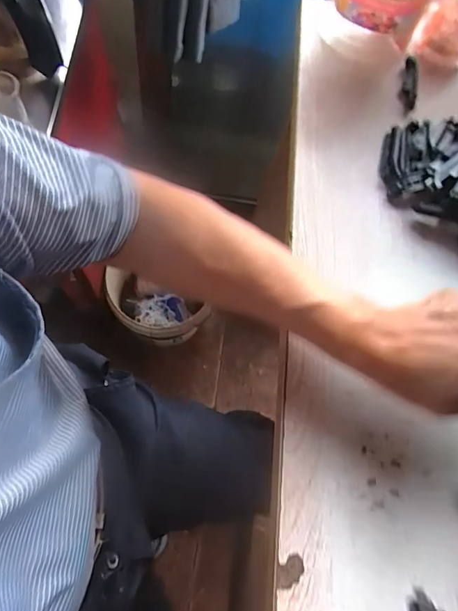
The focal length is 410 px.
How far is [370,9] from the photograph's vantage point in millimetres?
449

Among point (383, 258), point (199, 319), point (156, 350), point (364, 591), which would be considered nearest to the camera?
point (364, 591)

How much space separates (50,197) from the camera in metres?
0.25

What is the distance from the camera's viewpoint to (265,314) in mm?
343

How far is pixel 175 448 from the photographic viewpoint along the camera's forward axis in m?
0.52

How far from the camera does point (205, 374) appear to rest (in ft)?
3.68

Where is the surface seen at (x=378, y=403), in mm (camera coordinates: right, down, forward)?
(128, 86, 376)

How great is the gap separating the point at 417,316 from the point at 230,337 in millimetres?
859

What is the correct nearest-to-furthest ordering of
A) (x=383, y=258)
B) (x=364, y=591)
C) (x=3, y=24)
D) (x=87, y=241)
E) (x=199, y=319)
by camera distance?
(x=87, y=241) < (x=364, y=591) < (x=383, y=258) < (x=3, y=24) < (x=199, y=319)

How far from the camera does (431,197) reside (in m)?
0.43

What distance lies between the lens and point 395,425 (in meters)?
0.37

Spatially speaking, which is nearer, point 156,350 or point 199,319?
point 199,319

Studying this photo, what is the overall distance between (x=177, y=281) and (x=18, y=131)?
16.1 centimetres

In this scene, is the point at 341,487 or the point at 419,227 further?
the point at 419,227

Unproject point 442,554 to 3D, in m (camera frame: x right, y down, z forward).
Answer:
(0.165, 0.197, 0.345)

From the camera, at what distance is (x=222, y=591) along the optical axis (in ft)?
3.33

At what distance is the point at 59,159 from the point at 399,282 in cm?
33.3

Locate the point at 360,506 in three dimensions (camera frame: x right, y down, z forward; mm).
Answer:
(104, 165, 349)

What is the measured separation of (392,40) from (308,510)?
1.688ft

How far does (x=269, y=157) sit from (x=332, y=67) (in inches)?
26.34

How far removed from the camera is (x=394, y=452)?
0.37 m

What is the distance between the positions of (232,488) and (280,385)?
8.33 inches

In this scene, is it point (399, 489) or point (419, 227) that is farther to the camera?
point (419, 227)
